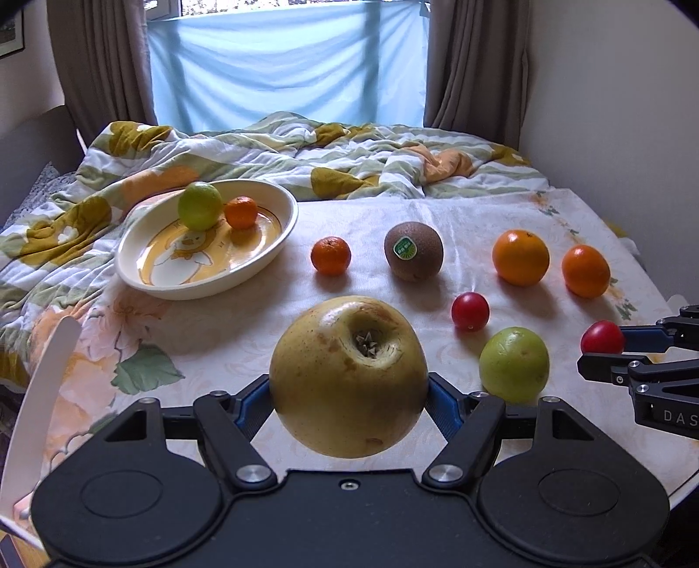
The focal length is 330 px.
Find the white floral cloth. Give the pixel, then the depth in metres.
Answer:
(245, 323), 0.249 metres

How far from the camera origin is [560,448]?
6.1 centimetres

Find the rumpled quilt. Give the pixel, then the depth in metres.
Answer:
(349, 148), 0.968 metres

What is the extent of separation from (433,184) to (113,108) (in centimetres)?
137.0

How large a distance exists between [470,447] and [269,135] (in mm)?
1108

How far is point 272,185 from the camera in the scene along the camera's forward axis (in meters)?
0.341

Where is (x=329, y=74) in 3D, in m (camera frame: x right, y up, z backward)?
(-0.091, 1.038, -1.194)

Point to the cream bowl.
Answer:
(144, 279)

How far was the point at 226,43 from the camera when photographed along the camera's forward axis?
101.0 centimetres

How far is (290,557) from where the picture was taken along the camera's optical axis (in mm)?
40

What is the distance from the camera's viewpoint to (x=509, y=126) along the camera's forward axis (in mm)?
1168

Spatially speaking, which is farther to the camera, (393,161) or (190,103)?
(190,103)

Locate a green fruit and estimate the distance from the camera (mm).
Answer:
[200,205], 304 mm

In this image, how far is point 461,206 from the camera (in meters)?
0.384

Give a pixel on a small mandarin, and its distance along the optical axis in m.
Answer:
[240, 213], 0.312 m

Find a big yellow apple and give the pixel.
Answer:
[348, 376]

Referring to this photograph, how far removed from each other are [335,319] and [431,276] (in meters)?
0.175

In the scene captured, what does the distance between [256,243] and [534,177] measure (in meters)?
0.931

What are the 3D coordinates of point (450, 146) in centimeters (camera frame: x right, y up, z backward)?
(36.2, 57.3, -103.2)

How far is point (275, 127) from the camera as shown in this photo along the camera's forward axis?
41.76 inches

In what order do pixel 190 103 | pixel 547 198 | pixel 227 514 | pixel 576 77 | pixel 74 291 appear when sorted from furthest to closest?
1. pixel 190 103
2. pixel 576 77
3. pixel 74 291
4. pixel 547 198
5. pixel 227 514

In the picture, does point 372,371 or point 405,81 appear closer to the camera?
point 372,371

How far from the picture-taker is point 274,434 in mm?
188
